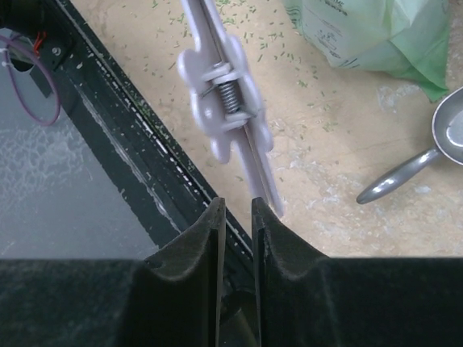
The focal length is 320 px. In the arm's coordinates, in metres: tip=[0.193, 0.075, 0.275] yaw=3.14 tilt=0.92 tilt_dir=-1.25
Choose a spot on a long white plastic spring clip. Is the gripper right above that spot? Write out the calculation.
Long white plastic spring clip: pixel (227, 104)
Spot straight below the gripper: (324, 173)
Error right in the picture ≈ 0.006 m (measured parallel to the ground, though from here the point appears left of the landing spot)
Error up in the picture ≈ 0.042 m
Picture right, in the arm's axes = (cos(yaw), sin(yaw)) = (cos(3.14), sin(3.14)) = (-1.000, 0.002)
Picture up, in the arm's axes = (-sin(yaw), cos(yaw)) = (-0.002, -1.000)
Move = error right × picture right + error up × picture up = 0.006 × (-1.000, 0.002) + 0.042 × (-0.002, -1.000) = (-0.006, -0.042) m
Target = tip + move = (0.193, 0.075) + (-0.006, -0.042) = (0.187, 0.033) m
Length of the move = √((-0.006)² + (-0.042)²) = 0.042 m
Lined up (within 0.02 m)? 0.042 ≥ 0.02, so no
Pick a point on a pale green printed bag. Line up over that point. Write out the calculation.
Pale green printed bag: pixel (381, 21)
Spot straight below the gripper: (324, 173)
Error right in the picture ≈ 0.063 m
Error up in the picture ≈ 0.103 m
Picture right, in the arm's axes = (cos(yaw), sin(yaw)) = (cos(3.14), sin(3.14)) = (-1.000, 0.002)
Picture up, in the arm's axes = (-sin(yaw), cos(yaw)) = (-0.002, -1.000)
Move = error right × picture right + error up × picture up = 0.063 × (-1.000, 0.002) + 0.103 × (-0.002, -1.000) = (-0.063, -0.103) m
Target = tip + move = (0.193, 0.075) + (-0.063, -0.103) = (0.130, -0.028) m
Length of the move = √((-0.063)² + (-0.103)²) = 0.121 m
Lined up to begin with (within 0.02 m)? 0.121 ≥ 0.02, so no
